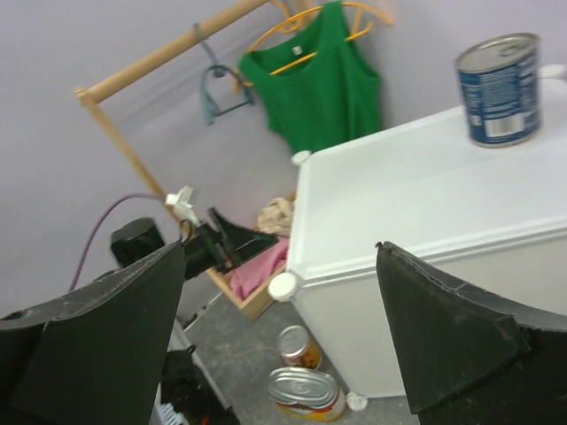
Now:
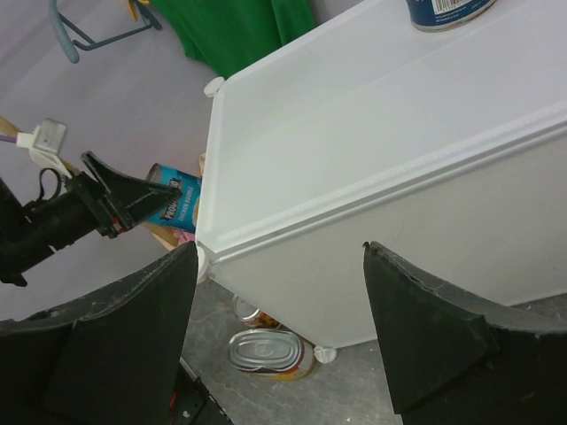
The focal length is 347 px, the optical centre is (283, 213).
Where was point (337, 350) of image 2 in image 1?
[369, 399]
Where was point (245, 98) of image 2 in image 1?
[329, 171]
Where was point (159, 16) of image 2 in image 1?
[256, 95]
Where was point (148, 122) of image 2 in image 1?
[226, 174]
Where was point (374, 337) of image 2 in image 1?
[404, 393]
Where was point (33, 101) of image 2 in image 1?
[147, 143]
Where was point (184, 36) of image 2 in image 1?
[271, 113]
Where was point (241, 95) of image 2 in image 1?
[325, 167]
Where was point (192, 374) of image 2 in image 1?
[224, 403]
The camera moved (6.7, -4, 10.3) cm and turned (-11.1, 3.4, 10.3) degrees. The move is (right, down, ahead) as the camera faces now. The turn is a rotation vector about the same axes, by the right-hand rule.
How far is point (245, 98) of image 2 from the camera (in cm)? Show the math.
Same point in image 1: (329, 171)
Lens distortion: small
With the camera's turn undone = (329, 171) rotated by (11.1, -3.4, -10.3) degrees = (295, 95)
Parallax in x = 295 - 245 = 50 px
Pixels from centre = 295 - 283 = 12 px
Depth = (focal length * move right - pixels from centre * move ahead) / parallax = (347 * 6.7 - 12 * 10.3) / 50 = (2324.9 - 123.6) / 50 = 2201.3 / 50 = 44.0 cm
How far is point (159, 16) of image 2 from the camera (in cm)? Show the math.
Same point in image 1: (256, 95)
Lens distortion: small
With the camera's turn undone = (256, 95) rotated by (11.1, -3.4, -10.3) degrees = (203, 22)
Parallax in x = 203 - 159 = 44 px
Pixels from centre = 203 - 283 = -80 px
Depth = (focal length * move right - pixels from centre * move ahead) / parallax = (347 * 6.7 - (-80) * 10.3) / 44 = (2324.9 - (-824)) / 44 = 3148.9 / 44 = 71.6 cm
